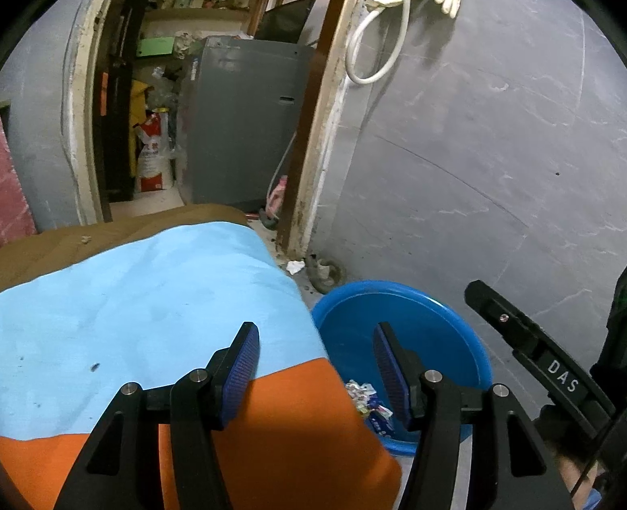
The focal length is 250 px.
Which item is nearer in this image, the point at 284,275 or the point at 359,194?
the point at 284,275

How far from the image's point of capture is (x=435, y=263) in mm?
616

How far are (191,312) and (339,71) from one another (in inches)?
29.91

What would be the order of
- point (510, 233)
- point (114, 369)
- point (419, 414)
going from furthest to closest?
point (510, 233)
point (114, 369)
point (419, 414)

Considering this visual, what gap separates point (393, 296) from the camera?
0.378m

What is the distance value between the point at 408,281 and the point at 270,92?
0.908 metres

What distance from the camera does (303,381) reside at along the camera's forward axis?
0.122 m

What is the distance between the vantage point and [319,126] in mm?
717

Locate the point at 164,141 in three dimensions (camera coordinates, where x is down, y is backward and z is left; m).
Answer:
(-0.685, -1.164, 0.881)

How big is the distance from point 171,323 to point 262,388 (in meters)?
0.070

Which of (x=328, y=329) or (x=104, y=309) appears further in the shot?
(x=328, y=329)

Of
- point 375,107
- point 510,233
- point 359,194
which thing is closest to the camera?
point 510,233

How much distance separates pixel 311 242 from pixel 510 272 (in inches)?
29.01

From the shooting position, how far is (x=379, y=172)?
0.725 m

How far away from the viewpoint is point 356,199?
0.834m

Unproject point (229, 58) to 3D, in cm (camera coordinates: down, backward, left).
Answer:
(-74.5, -67.3, 31.4)

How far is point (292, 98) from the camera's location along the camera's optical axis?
36.79 inches

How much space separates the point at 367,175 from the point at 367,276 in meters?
0.346

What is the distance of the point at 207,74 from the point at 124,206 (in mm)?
886

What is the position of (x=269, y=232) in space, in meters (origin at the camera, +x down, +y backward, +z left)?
(-0.107, -1.151, 0.209)

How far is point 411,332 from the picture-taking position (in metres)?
0.387

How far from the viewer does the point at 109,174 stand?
0.966 meters

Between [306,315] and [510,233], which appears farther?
[510,233]
